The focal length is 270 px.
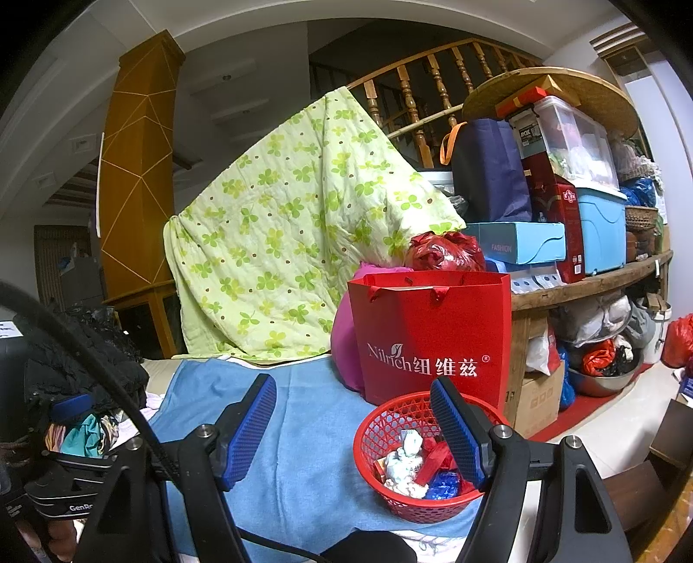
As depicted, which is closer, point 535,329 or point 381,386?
point 381,386

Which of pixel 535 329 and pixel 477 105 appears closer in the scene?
pixel 535 329

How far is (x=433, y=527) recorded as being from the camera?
11.59 inches

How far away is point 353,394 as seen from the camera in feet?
2.390

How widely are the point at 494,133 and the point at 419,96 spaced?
9.327 ft

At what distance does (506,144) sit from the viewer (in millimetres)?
604

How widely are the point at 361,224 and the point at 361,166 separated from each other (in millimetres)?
293

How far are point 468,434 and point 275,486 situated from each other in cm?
47.9

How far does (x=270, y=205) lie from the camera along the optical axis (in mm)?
1239

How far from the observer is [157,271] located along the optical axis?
3.683 feet

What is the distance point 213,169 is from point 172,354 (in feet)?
11.063

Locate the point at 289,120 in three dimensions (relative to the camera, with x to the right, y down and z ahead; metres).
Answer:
(-0.343, -1.032, 1.195)

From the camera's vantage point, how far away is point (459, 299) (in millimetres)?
405

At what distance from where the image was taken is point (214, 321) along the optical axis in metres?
1.146

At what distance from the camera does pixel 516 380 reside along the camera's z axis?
26.17 inches

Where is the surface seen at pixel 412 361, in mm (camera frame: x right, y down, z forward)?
(117, 107, 493)

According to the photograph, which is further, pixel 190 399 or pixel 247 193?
pixel 247 193
